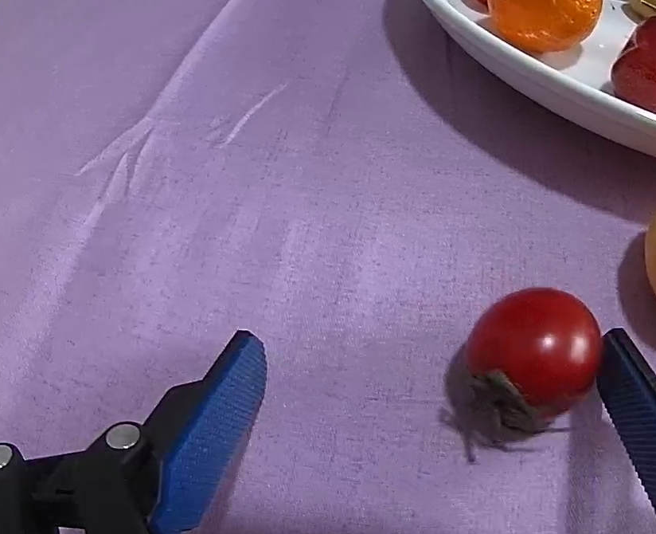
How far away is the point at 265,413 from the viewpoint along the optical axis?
12.4 cm

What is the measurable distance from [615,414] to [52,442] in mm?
151

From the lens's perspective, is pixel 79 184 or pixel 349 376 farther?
pixel 79 184

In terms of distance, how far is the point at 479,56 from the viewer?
0.149m

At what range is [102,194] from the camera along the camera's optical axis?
0.172 metres

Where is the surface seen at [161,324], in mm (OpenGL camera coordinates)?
(-50, -18, -141)

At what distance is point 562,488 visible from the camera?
10.2 centimetres

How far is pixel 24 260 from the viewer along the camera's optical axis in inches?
6.32

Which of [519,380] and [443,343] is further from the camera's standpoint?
[443,343]

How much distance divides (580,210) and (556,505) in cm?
9.4

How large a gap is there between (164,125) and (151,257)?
64mm

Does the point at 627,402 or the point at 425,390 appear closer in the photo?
the point at 627,402

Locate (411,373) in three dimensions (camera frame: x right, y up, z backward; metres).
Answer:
(0.021, -0.028, -0.124)

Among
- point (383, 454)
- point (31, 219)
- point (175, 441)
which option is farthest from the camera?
point (31, 219)

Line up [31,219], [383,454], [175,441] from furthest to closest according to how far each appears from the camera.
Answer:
1. [31,219]
2. [383,454]
3. [175,441]

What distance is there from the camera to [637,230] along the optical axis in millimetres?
136

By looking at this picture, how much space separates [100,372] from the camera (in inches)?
5.31

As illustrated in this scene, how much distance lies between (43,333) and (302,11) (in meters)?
0.190

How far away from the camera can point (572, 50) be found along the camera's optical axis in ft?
0.569

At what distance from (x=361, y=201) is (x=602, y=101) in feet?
0.265

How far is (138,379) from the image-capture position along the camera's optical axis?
0.133 m

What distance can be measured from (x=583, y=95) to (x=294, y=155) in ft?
0.323

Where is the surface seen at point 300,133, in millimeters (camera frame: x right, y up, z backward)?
(-11, 48, -176)
